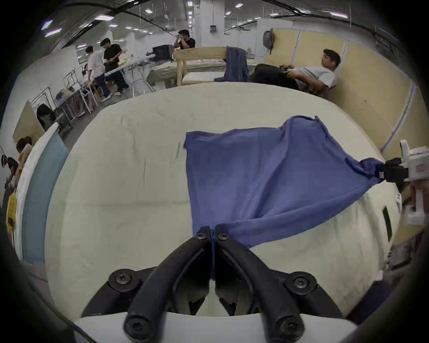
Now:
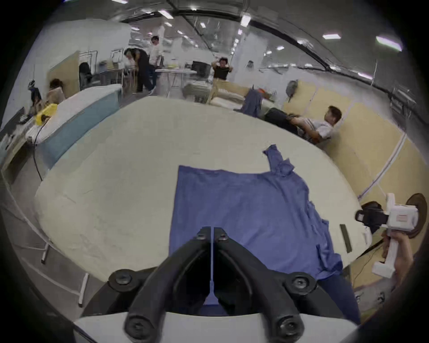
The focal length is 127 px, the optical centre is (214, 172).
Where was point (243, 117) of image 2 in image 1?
[231, 85]
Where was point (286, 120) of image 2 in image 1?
[281, 74]
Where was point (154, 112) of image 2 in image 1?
[107, 134]
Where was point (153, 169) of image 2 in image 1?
[130, 266]
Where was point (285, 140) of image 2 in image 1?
[298, 103]
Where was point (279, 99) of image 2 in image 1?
[259, 54]
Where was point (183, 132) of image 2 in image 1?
[150, 155]
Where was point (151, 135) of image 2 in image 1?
[106, 186]
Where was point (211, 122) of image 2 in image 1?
[191, 111]
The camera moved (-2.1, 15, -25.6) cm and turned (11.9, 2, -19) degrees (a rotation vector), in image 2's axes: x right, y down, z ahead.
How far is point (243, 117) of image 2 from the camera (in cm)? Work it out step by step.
Match in image 1: (231, 85)
Lens distortion: too large to triangulate
Estimated depth ≈ 95.4 cm
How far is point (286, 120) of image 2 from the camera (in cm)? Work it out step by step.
Match in image 1: (281, 74)
Lens distortion: too large to triangulate
Estimated depth ≈ 134.7 cm
